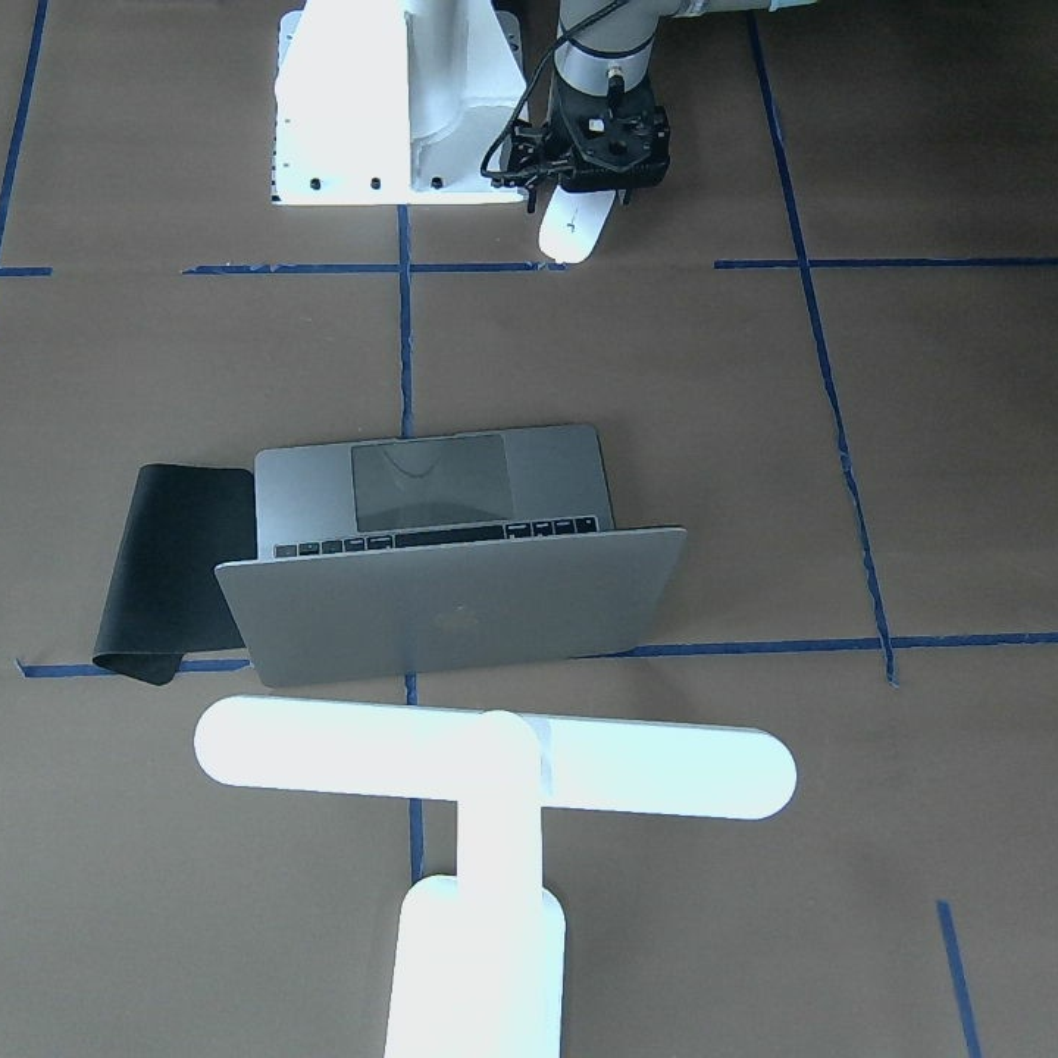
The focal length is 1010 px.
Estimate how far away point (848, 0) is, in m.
1.18
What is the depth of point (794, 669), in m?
0.85
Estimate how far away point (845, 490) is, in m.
0.92
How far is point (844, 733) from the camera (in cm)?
82.6
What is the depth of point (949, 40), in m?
1.16
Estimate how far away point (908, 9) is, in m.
1.19
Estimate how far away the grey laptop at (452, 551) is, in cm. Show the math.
Physical span ≈ 21.6 cm
Opposite edges: (440, 433), (463, 669)
Span in the image = √((463 - 440)² + (669 - 433)²) = 237 px
Depth = focal length × physical span / span in the image = 1010 × 21.6 / 237 = 92.1 cm
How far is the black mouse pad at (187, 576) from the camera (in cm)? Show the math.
Physical span ≈ 19.8 cm
Opposite edges: (159, 687), (215, 465)
Span in the image = √((215 - 159)² + (687 - 465)²) = 229 px
Depth = focal length × physical span / span in the image = 1010 × 19.8 / 229 = 87.3 cm
